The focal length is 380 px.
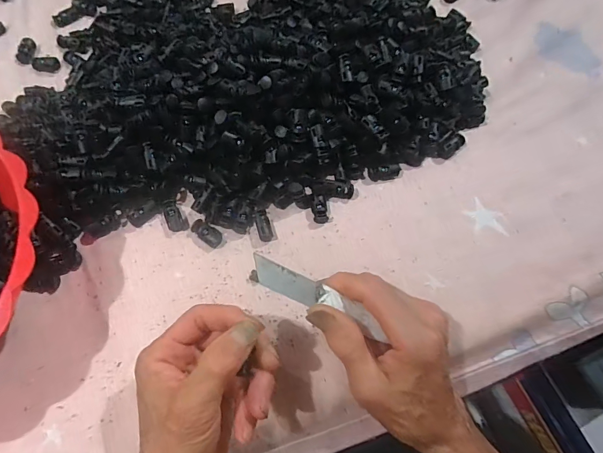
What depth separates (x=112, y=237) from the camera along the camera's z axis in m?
0.311

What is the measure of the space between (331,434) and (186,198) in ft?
0.738

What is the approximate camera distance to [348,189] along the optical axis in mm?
341

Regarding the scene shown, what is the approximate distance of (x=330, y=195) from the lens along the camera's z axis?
338mm

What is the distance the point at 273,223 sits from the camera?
1.077 ft

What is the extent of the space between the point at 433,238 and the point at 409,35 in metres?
0.188

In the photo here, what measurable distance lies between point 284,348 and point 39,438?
7.20 inches

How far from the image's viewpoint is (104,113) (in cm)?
30.4

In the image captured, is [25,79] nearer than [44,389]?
No

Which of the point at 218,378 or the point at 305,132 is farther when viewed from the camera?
the point at 305,132

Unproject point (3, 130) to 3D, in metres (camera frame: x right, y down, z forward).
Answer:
(-0.266, -0.086, 0.312)

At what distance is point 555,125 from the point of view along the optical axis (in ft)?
1.308

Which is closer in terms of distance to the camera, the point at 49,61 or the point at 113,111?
the point at 113,111

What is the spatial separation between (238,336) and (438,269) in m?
0.187

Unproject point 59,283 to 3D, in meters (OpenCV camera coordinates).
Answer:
(-0.199, 0.047, 0.292)

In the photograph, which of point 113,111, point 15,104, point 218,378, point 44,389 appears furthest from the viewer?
point 15,104

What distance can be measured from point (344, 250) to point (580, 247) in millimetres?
199

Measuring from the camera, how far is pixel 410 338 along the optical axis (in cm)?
23.0

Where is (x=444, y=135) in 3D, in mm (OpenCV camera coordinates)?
(129, -84, 363)

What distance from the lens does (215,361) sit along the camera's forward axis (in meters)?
0.207

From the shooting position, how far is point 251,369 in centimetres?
23.3

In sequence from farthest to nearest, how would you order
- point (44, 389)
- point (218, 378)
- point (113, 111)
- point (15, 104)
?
point (15, 104), point (113, 111), point (44, 389), point (218, 378)

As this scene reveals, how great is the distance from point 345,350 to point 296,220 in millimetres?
130
